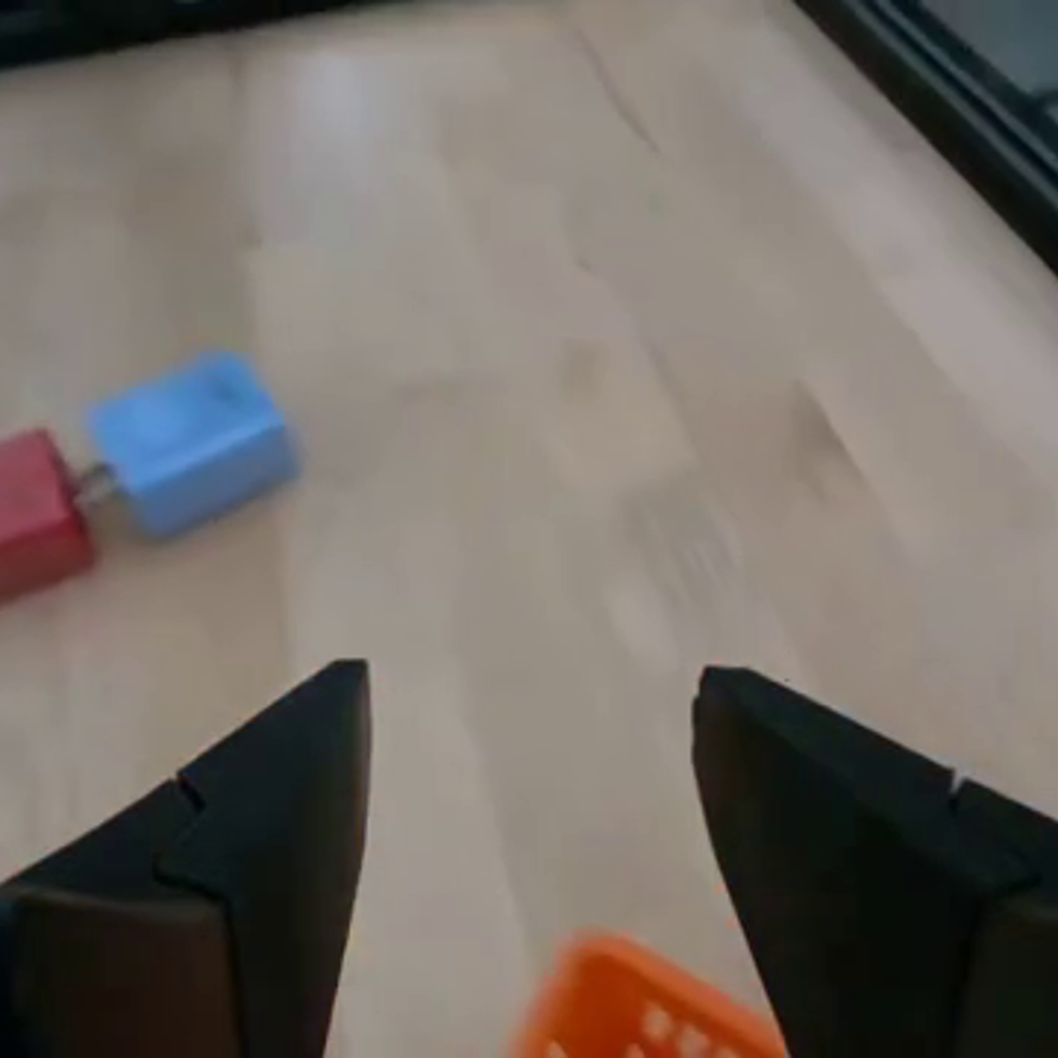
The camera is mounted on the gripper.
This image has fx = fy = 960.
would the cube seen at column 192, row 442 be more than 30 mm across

Yes

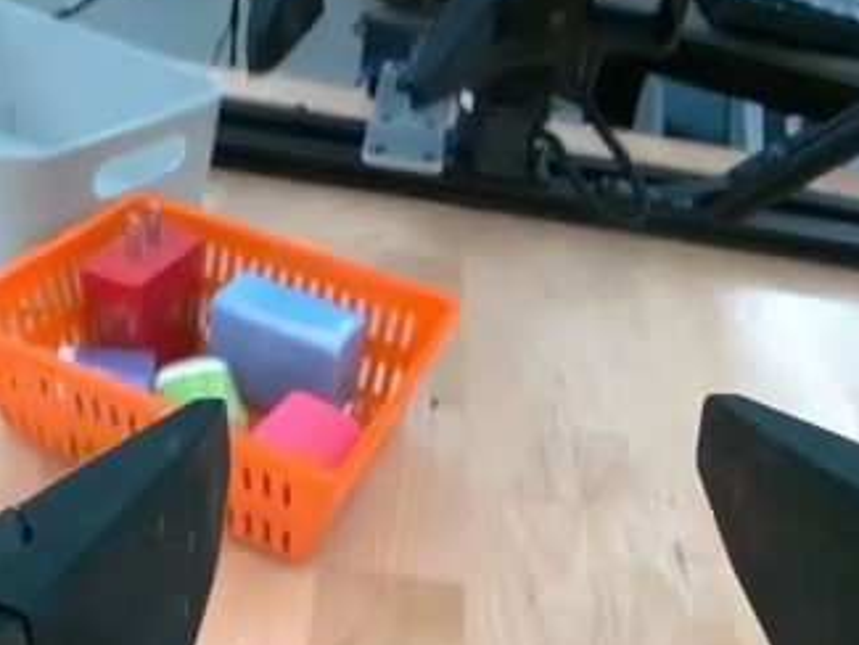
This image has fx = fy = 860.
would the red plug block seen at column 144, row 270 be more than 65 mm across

No

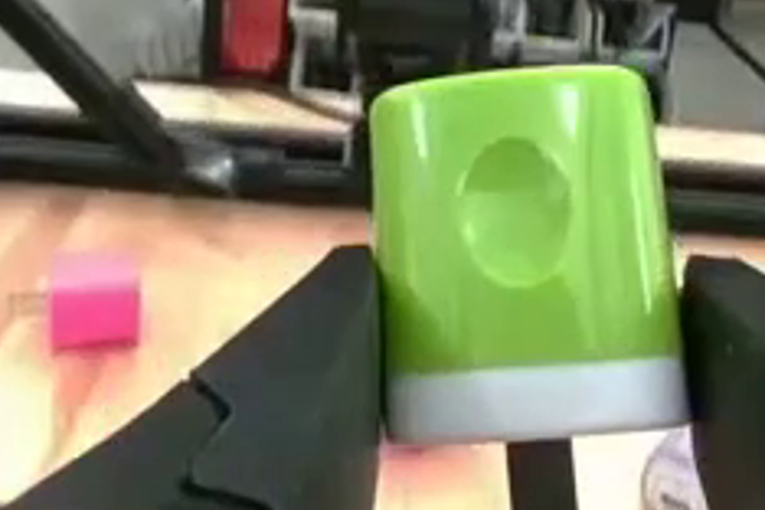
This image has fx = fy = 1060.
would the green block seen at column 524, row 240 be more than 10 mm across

Yes

